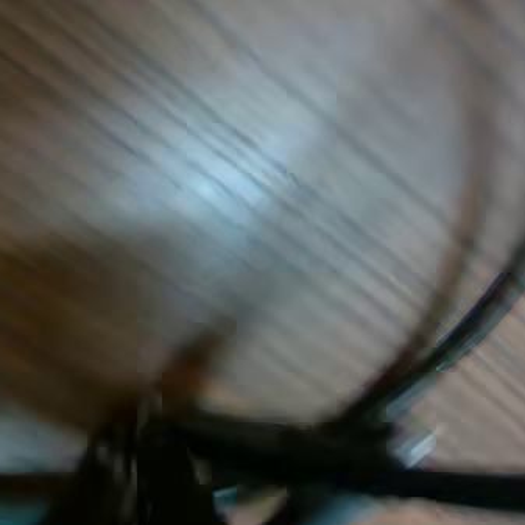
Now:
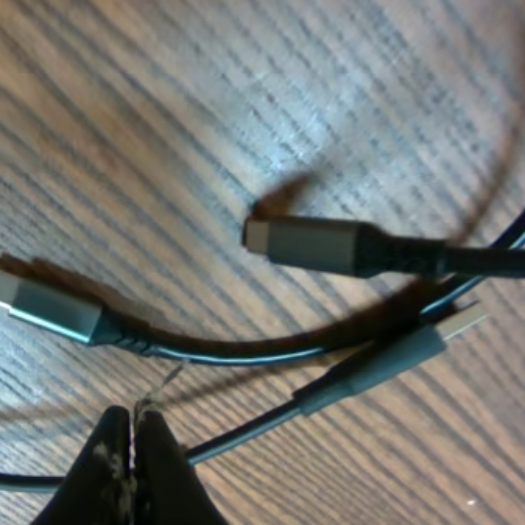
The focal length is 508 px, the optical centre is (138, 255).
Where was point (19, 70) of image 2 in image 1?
out of view
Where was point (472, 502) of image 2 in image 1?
out of view
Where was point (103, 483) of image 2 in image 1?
on the gripper
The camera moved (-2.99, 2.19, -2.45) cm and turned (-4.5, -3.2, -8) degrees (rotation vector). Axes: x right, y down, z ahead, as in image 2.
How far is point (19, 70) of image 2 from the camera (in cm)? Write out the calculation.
Same point in image 1: out of view, so can't triangulate
Depth ≈ 10.7 cm
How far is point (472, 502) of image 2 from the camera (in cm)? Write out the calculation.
Same point in image 1: out of view, so can't triangulate
Depth ≈ 15.9 cm
